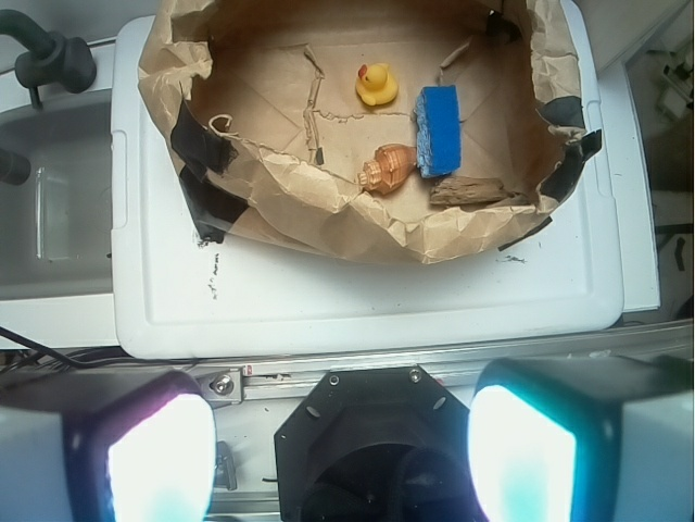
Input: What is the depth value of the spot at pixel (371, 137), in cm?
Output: about 28.9 centimeters
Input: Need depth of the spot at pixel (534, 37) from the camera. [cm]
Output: about 18.8 centimeters
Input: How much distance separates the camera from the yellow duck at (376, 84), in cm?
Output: about 27.1 centimeters
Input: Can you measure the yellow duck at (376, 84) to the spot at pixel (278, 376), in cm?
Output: about 23.8 centimeters
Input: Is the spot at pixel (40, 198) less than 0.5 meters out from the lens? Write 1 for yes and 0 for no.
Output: 1
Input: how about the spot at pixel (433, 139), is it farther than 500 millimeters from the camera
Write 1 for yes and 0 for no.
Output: 0
